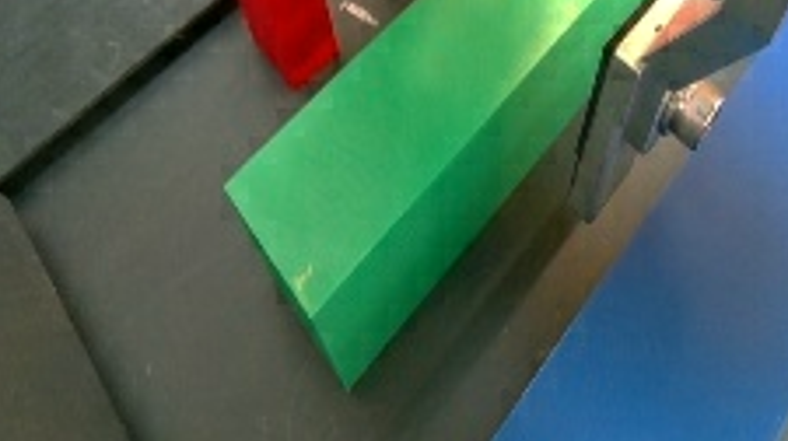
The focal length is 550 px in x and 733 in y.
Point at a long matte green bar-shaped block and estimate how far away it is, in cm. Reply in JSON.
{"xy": [394, 169], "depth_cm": 13.1}
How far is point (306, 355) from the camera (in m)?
0.151
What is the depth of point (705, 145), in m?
0.126
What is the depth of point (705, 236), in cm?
11.6
